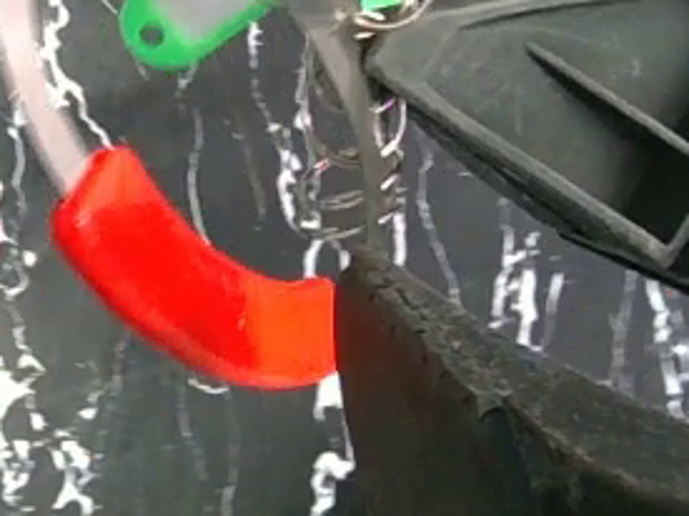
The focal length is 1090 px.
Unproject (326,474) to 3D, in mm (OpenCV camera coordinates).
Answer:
(-8, 77, 406)

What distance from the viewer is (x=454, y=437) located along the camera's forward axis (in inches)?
4.01

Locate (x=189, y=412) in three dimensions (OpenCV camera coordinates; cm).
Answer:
(-5.1, 4.9, 35.2)

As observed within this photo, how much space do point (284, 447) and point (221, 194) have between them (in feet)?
0.305

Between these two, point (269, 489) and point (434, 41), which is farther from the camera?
point (269, 489)

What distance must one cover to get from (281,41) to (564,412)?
0.969ft

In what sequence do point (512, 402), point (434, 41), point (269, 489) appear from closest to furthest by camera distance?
1. point (512, 402)
2. point (434, 41)
3. point (269, 489)

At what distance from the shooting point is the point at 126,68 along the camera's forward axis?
0.323m

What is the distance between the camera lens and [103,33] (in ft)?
1.034

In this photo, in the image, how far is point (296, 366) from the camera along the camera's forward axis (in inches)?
7.63

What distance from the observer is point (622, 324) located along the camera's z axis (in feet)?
1.876

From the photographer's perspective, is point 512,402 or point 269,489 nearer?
point 512,402

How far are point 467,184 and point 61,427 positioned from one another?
216 millimetres

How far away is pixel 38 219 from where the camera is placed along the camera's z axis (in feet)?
0.989

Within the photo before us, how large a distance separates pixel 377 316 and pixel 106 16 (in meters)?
0.216

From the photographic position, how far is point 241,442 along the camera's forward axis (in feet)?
1.217

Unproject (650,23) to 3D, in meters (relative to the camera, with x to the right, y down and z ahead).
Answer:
(0.064, -0.050, 0.243)

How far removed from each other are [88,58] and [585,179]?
0.147 metres

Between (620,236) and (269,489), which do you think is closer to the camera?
(620,236)

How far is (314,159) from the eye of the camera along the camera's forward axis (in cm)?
39.1

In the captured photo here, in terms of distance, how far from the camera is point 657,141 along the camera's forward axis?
0.247m

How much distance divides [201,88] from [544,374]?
25.8cm

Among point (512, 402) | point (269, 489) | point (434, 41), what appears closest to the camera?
point (512, 402)
